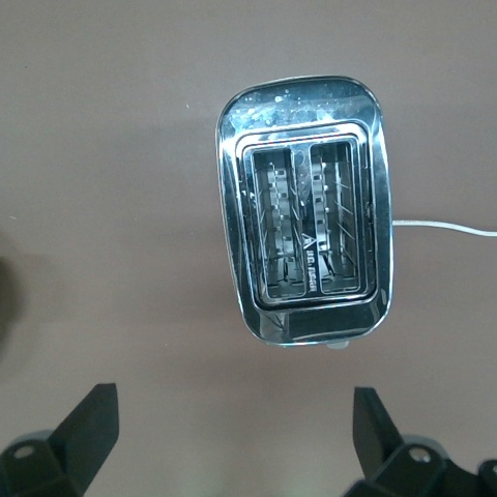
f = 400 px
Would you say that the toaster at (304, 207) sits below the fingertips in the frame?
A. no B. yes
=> A.
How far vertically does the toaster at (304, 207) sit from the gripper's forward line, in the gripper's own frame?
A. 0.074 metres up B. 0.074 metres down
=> A.
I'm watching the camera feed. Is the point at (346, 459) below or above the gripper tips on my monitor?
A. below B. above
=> A.
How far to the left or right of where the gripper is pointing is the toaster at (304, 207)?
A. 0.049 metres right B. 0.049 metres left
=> A.
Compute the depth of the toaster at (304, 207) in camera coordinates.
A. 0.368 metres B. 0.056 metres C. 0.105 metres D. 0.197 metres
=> A.
